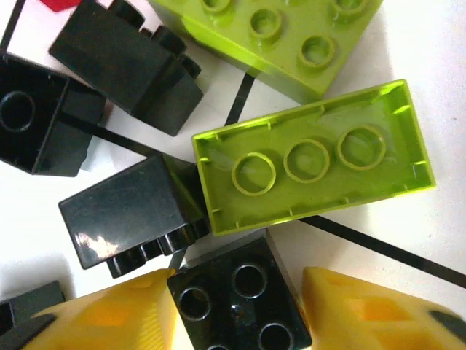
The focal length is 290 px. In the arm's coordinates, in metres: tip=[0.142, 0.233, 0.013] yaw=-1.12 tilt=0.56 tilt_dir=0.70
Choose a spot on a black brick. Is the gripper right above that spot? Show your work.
Black brick: pixel (244, 307)
Where the gripper would land: (239, 284)
Offset right in the image ≈ 0.004 m
Offset up in the image ≈ -0.002 m
Image right, in the arm's axes = (cos(yaw), sin(yaw)) = (cos(-1.12), sin(-1.12)) = (0.436, -0.900)
Image up, in the arm's axes = (-sin(yaw), cos(yaw)) = (0.900, 0.436)
Move = offset right × image right + offset up × image up = 0.004 × (0.436, -0.900) + (-0.002) × (0.900, 0.436) = (0.000, -0.004) m
Goal = tip + move = (0.142, 0.233) + (0.000, -0.004) = (0.142, 0.229) m
Length of the move = √(0.000² + (-0.004)²) = 0.004 m
Lined up (within 0.02 m)? 0.004 < 0.02, so yes
